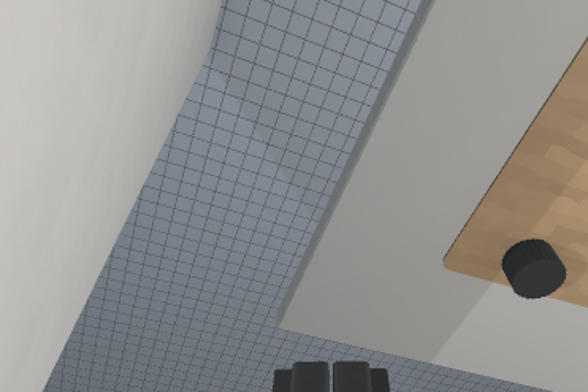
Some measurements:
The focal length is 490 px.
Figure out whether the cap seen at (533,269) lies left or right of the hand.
Hmm, right.
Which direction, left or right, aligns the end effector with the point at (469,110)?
Right, that's it.
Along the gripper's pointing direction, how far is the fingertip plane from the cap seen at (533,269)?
About 27.8 cm.
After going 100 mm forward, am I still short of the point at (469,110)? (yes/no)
Yes
